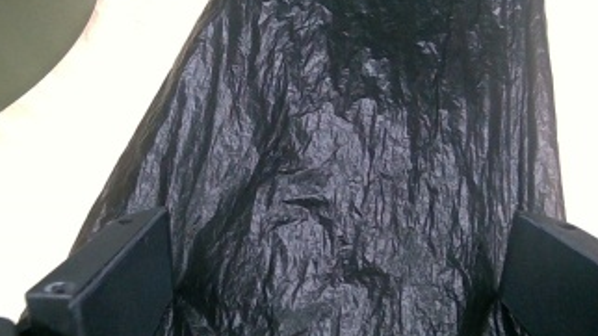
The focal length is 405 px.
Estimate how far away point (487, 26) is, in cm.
13.9
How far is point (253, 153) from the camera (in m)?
0.10
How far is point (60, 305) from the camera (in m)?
0.05
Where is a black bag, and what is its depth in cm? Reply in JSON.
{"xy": [340, 206], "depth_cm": 9.8}
